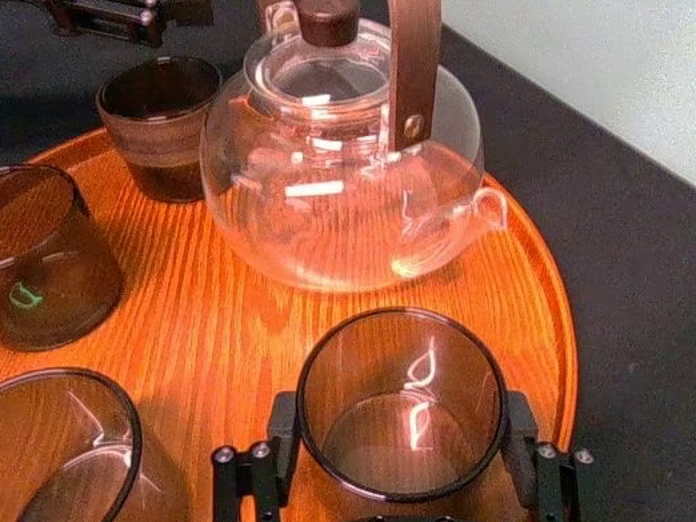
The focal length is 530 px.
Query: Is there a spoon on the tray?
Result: No, there's no spoon on the tray.
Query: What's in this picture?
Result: A gripper is around a tinted glass cup on a round wooden tray, with a clear glass teapot and other dark cups nearby.
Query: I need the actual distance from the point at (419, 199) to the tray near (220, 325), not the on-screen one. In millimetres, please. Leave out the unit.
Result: 116
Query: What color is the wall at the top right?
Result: It's a pale off-white.
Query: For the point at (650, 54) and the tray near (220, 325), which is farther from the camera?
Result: point at (650, 54)
